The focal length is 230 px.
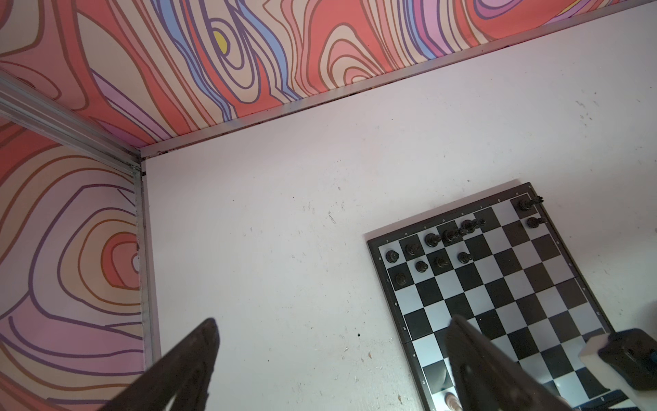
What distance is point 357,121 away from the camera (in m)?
0.435

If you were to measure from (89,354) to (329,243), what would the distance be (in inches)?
14.23

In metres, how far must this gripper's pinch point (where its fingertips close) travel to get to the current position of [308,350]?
0.295

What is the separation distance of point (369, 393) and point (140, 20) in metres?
0.547

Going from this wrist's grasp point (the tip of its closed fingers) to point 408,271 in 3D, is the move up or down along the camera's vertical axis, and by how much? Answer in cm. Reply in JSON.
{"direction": "down", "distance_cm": 4.8}

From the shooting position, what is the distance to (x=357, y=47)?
410 mm

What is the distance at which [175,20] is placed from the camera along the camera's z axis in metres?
0.295

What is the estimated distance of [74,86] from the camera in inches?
12.84

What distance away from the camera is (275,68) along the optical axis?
397 millimetres

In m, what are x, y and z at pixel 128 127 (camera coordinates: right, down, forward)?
(-0.362, -0.124, 0.413)

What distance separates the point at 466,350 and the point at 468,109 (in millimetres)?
462

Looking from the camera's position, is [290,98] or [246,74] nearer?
[246,74]

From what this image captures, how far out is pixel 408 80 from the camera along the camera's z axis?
45.3 cm

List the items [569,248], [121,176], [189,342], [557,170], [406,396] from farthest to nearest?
[121,176], [557,170], [569,248], [406,396], [189,342]

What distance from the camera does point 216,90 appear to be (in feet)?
1.311

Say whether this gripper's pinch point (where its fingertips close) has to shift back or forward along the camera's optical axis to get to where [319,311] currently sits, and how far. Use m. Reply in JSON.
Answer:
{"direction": "forward", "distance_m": 0.260}

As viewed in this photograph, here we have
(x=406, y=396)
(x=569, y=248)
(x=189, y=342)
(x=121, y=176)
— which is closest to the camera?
(x=189, y=342)

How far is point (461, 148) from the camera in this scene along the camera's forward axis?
411 millimetres

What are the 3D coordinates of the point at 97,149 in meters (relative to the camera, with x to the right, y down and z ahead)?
(-0.403, -0.084, 0.398)

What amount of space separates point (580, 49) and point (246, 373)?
812mm

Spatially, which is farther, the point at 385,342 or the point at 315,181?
the point at 315,181

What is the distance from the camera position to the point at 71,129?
13.98 inches

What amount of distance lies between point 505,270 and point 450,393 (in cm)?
17.8

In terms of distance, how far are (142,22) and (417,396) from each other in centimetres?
58.5

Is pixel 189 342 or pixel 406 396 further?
pixel 406 396

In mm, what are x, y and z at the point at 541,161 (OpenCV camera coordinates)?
(366, -64, 398)

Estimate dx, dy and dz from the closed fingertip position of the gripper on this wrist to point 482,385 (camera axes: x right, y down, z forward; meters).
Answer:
(0.047, 0.001, -0.025)
